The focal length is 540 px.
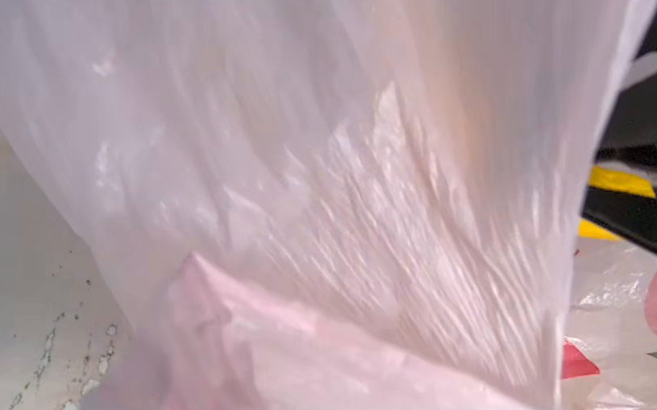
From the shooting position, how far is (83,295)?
27.2 centimetres

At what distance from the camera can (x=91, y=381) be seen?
259 millimetres

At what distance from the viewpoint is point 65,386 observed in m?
0.256

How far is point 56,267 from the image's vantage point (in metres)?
0.273
